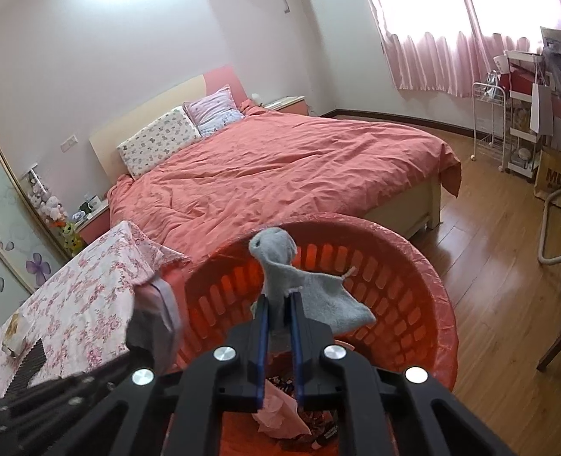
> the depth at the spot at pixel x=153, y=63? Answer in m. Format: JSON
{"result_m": 1.909}
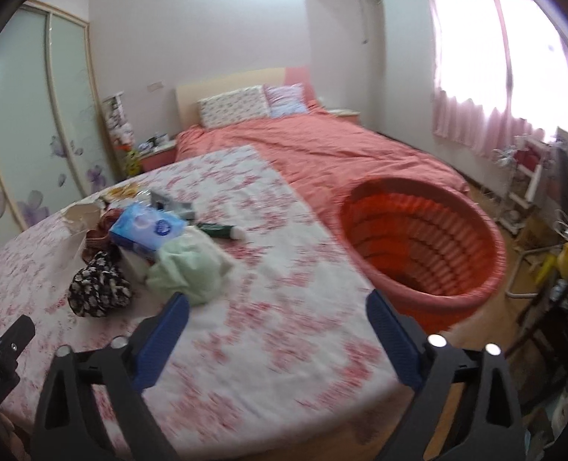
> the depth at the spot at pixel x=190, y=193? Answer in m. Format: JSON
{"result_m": 0.374}
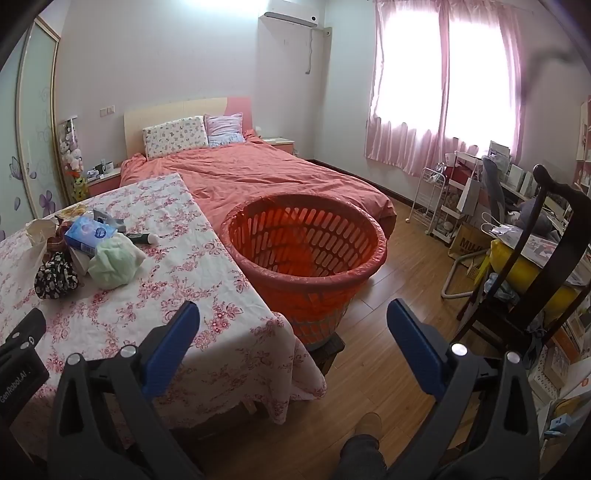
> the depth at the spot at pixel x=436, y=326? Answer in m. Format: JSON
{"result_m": 1.022}
